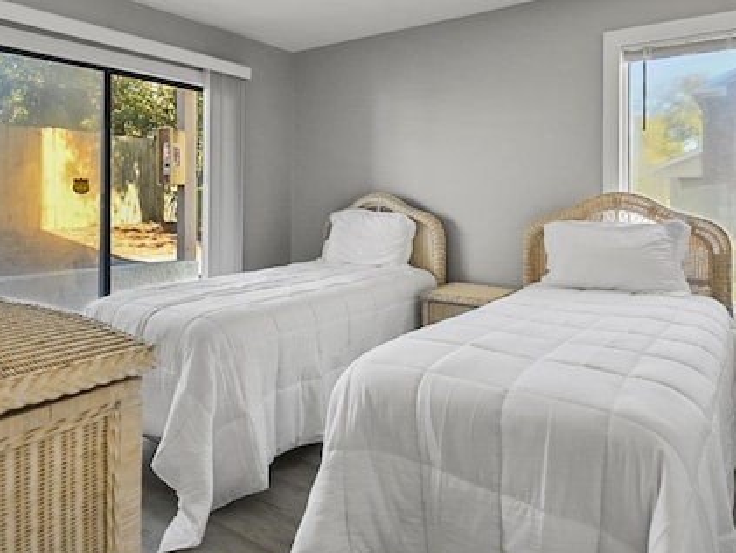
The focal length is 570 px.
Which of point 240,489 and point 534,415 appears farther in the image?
point 240,489

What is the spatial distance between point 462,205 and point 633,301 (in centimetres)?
155

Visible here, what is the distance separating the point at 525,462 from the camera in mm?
1409

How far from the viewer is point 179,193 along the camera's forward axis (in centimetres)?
402

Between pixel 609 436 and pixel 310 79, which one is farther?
pixel 310 79

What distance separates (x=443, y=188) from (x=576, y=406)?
9.01 feet

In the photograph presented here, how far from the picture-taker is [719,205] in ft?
9.92

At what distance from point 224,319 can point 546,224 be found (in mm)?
1959

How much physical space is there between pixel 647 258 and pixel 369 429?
1907 millimetres

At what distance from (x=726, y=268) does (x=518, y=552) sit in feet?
7.33

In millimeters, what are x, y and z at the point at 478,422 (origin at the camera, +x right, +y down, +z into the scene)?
(284, 372, 1479)

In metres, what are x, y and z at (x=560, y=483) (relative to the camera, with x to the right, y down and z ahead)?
(0.45, 0.48, 1.35)

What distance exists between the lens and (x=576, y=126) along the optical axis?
3381mm

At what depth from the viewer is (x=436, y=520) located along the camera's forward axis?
153 centimetres

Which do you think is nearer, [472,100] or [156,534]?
[156,534]

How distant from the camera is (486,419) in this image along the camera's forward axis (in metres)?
1.47

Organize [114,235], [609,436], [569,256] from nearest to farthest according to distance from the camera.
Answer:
1. [609,436]
2. [569,256]
3. [114,235]

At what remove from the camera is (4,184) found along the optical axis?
311 centimetres

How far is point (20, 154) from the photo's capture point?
3157 millimetres

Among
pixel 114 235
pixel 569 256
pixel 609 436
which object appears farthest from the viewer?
pixel 114 235

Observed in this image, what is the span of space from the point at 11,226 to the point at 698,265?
3.75m

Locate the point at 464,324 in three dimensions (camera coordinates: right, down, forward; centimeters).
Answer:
(36, 18, 214)

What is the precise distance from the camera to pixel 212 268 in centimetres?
409
